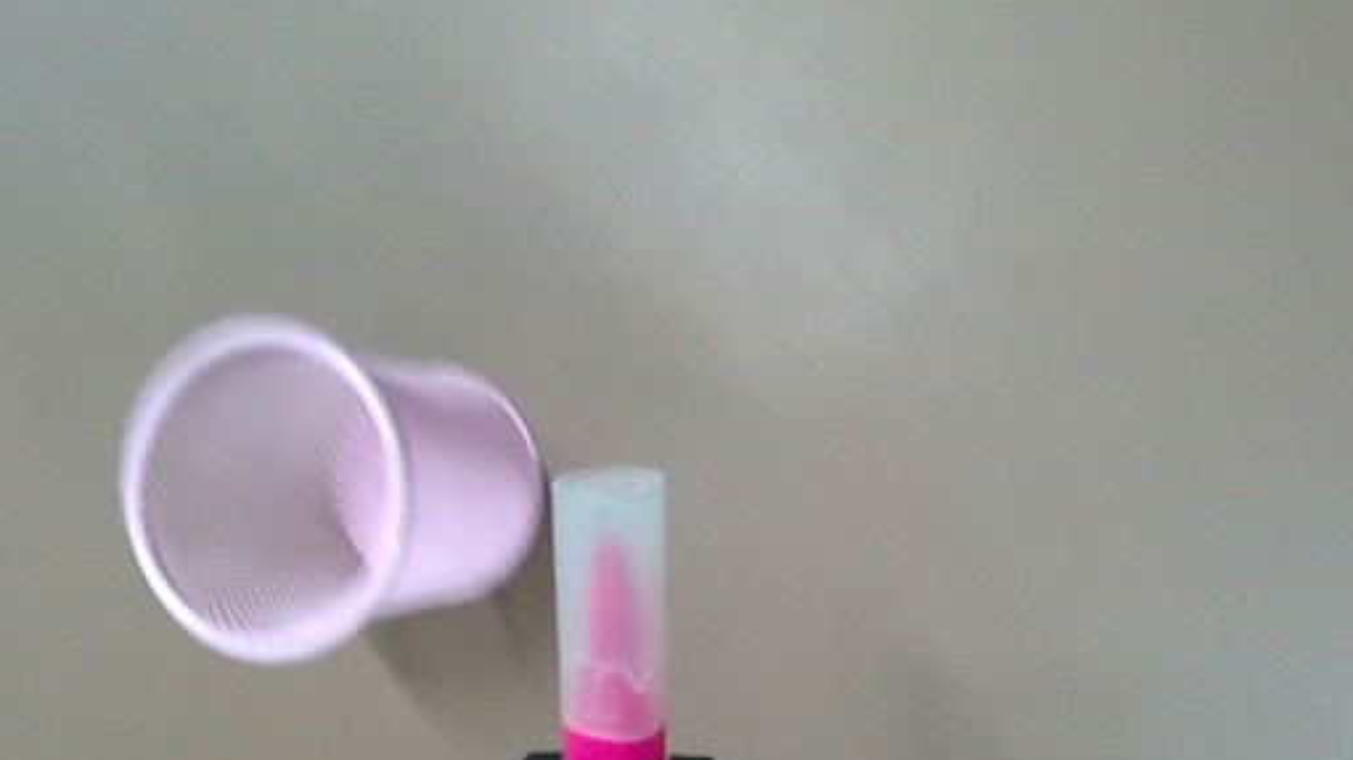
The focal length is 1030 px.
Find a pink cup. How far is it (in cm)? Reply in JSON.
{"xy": [319, 488], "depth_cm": 36.5}
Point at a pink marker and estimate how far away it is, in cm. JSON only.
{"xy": [607, 512], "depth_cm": 13.7}
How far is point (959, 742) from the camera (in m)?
0.323
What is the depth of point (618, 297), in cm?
35.2
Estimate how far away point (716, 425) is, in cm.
34.3
